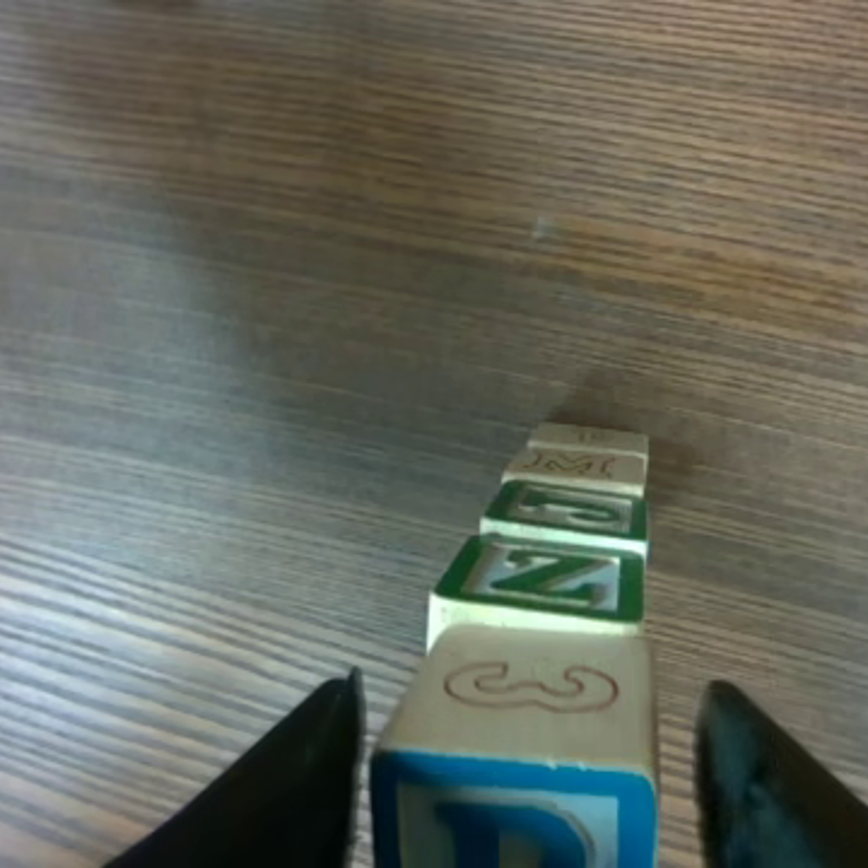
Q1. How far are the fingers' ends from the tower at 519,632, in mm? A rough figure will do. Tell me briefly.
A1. Something like 13 millimeters.

